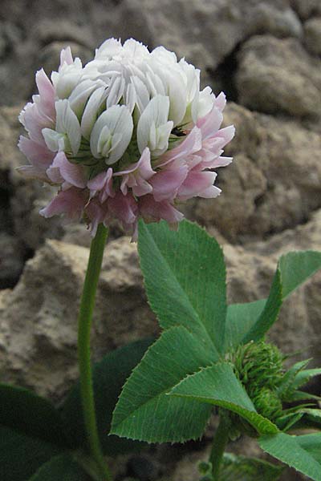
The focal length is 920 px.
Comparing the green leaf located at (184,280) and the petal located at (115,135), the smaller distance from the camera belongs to the petal.
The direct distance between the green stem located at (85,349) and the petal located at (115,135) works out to 1 in.
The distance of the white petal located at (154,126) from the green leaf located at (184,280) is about 1 in.
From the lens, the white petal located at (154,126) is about 3 in away.
